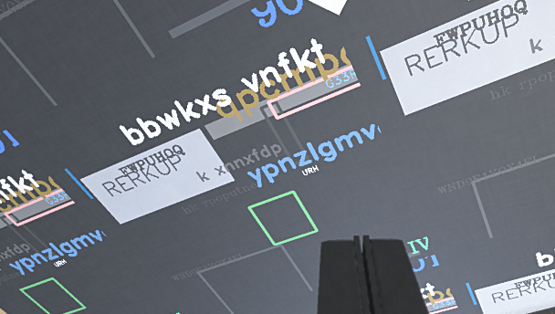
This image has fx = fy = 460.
Tell me which of the spot at (546, 265) and the spot at (153, 63) sits nearer to the lens. Answer: spot at (153, 63)
Which of these two is further from the camera: the spot at (54, 222), the spot at (328, 2)? Answer: spot at (54, 222)
So how far is the spot at (54, 222) from the spot at (250, 182), in inches? Leave out the unit. Answer: 9.2
How far away from the viewer does the spot at (250, 182) sit, in inches? Leave out the unit. Answer: 19.0
